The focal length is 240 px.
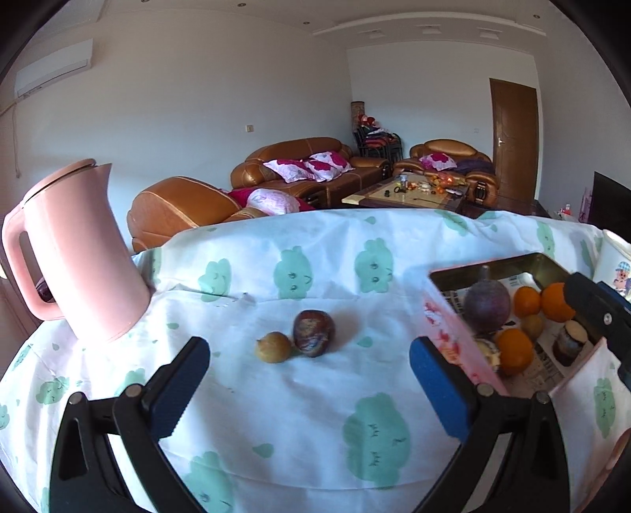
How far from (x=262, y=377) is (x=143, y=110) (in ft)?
8.09

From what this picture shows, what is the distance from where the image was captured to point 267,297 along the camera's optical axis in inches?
10.60

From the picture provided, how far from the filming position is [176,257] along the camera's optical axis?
290mm

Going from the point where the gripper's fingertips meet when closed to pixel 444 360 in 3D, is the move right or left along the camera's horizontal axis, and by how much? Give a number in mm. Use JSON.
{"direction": "right", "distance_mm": 56}

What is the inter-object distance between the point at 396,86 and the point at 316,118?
1732 millimetres

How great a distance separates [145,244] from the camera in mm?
1416

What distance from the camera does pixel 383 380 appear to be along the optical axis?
163mm

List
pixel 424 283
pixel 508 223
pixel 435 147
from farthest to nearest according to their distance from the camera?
pixel 435 147
pixel 508 223
pixel 424 283

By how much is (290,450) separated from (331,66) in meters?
4.68

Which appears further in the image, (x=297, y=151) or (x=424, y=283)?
(x=297, y=151)

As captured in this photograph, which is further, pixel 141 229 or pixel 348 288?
pixel 141 229

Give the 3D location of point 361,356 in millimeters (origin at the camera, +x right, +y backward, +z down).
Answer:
(43, -187, 71)

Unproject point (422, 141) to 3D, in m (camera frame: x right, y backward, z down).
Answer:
(1.990, -3.454, -2.253)

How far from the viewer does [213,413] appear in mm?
147

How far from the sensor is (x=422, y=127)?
3318 mm

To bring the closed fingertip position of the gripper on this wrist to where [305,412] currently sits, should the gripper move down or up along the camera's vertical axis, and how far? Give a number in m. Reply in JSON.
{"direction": "down", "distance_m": 0.066}

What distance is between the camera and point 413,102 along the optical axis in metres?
3.16

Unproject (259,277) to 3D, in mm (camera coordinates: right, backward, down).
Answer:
(-57, -277, 9)

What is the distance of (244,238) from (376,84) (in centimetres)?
473.7

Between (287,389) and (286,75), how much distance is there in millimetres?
3640

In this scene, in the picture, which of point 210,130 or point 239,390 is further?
point 210,130

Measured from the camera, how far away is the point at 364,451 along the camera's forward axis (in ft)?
0.39

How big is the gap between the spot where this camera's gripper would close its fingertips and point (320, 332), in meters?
0.06

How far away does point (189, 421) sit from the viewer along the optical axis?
13.8 centimetres

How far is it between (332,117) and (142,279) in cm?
410.2

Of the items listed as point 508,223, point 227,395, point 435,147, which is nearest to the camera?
point 227,395

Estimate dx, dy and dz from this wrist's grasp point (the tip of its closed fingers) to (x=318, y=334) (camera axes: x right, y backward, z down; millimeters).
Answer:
(8, -55, 15)
